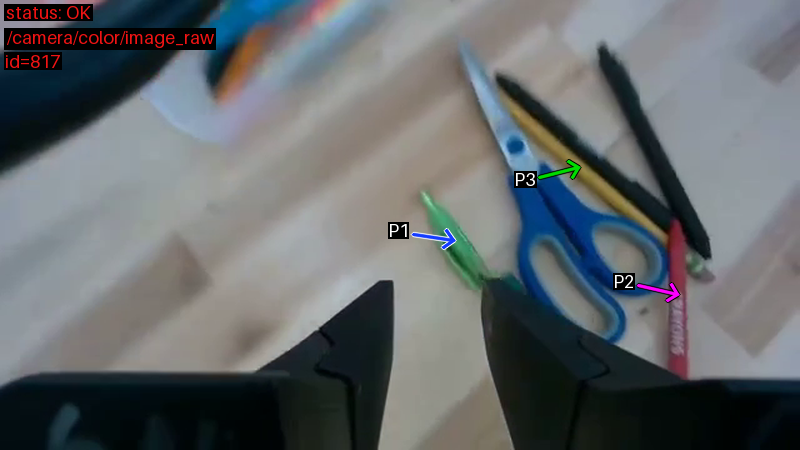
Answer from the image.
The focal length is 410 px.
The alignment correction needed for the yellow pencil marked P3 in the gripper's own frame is 0.091 metres to the right and 0.009 metres up.
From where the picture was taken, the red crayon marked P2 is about 0.214 metres away.
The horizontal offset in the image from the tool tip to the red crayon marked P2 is 0.135 metres to the right.
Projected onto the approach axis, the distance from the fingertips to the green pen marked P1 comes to 0.109 metres.
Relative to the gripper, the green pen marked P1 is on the right.
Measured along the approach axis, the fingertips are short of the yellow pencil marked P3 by 0.137 metres.
